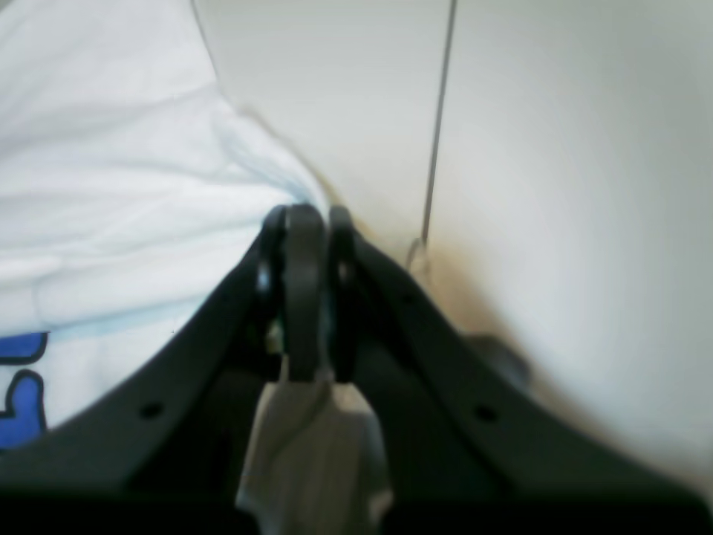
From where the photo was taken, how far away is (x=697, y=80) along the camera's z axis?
118mm

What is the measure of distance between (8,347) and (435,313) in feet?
0.558

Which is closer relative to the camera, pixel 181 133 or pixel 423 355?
pixel 423 355

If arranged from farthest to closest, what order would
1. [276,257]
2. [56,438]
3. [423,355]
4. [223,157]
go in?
[223,157]
[276,257]
[423,355]
[56,438]

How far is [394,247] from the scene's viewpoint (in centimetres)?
13.2

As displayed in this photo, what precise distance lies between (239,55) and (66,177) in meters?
0.080

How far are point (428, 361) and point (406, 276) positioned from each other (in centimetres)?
2.8

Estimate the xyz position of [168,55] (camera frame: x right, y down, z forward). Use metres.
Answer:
(-0.071, -0.080, 0.146)

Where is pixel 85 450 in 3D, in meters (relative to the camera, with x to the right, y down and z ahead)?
(-0.034, 0.023, 0.048)

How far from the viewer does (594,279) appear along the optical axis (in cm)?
11.9

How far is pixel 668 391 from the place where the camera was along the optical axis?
114mm

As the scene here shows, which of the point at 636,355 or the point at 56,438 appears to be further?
the point at 636,355

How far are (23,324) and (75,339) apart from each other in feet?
0.075

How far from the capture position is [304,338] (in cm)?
9.2

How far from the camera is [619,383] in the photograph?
4.57 inches

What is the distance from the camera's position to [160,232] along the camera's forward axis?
0.137 meters

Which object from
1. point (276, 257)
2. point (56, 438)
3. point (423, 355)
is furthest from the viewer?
point (276, 257)

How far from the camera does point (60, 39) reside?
153mm

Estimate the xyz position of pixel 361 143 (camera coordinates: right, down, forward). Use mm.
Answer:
(1, -41, 136)

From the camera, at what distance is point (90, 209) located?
0.466 feet

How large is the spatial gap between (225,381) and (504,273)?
0.289ft

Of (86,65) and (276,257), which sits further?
(86,65)

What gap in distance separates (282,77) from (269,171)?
0.038 m
